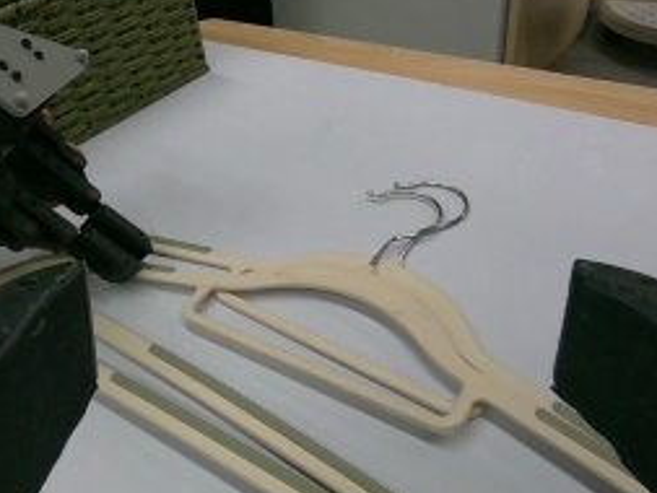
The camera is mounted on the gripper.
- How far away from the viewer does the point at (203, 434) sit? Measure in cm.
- 24.7 cm.
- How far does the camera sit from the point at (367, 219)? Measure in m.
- 0.353 m.
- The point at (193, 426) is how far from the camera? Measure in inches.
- 9.8 in.
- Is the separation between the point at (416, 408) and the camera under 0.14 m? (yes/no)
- No.
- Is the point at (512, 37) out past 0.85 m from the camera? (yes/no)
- Yes.
